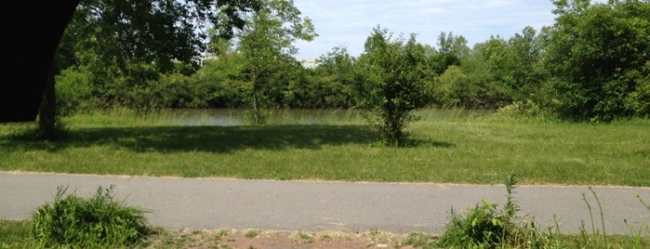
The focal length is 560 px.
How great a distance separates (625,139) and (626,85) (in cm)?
749

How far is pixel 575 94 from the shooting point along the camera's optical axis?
22312 mm

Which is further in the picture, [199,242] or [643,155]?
[643,155]

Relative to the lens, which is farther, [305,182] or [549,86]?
[549,86]

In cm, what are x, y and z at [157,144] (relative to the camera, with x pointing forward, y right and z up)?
(1298, -385, -46)

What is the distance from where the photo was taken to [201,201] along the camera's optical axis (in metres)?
7.54

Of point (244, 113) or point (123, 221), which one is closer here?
point (123, 221)

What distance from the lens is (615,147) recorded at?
43.0ft

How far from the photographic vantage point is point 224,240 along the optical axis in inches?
224

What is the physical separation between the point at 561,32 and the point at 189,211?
20.9 m

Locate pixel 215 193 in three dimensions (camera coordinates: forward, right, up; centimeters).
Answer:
(800, -156, -98)

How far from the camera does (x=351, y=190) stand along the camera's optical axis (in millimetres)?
8289

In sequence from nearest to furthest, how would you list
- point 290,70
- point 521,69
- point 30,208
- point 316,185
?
point 30,208, point 316,185, point 290,70, point 521,69

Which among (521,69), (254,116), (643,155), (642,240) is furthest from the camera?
(521,69)

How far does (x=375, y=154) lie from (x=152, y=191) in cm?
497

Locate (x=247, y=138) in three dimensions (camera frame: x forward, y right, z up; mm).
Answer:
(14164, -1939, -362)

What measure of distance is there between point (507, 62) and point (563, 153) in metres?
41.4

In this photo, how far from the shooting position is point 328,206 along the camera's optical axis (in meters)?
7.22

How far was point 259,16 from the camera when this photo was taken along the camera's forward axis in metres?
22.8

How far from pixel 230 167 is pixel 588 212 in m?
5.77

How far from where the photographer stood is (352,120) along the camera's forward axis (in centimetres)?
2227

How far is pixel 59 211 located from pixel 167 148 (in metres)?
6.96

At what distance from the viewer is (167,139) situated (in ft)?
45.6
